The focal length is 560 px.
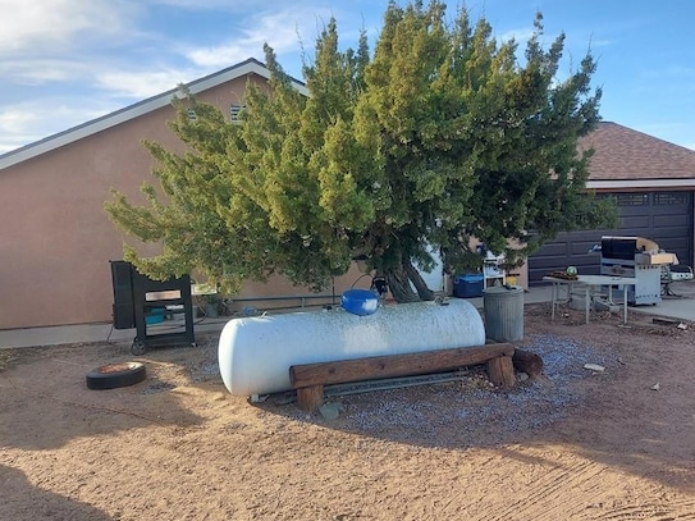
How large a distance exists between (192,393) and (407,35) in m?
4.43

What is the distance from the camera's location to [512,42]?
6.15m

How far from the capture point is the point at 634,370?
6798mm

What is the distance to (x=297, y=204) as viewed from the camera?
5046mm

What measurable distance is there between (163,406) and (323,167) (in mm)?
3106

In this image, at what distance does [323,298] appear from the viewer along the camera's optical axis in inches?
455

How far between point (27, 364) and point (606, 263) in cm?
1048

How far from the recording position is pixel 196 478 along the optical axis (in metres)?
4.20

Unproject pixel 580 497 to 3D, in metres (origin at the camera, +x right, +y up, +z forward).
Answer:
(1.55, -1.57, 3.82)

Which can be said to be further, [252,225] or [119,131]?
[119,131]

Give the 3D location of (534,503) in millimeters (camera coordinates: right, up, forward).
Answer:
(1219, -1589, 3744)

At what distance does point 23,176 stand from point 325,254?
7404 millimetres

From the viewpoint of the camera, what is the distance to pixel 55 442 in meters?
5.04

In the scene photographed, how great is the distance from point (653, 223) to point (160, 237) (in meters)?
13.4

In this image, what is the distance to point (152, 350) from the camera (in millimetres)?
8468

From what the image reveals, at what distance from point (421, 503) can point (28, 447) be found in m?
3.52

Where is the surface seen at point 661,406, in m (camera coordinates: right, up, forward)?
(3.04, -1.41, 5.59)

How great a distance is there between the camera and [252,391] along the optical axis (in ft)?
18.4

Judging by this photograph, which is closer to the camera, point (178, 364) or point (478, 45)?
point (478, 45)

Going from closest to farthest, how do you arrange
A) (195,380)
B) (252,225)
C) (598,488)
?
(598,488) < (252,225) < (195,380)

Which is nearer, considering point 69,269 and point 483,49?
point 483,49

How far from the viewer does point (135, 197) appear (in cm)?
1076

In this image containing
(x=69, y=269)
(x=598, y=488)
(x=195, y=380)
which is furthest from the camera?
(x=69, y=269)
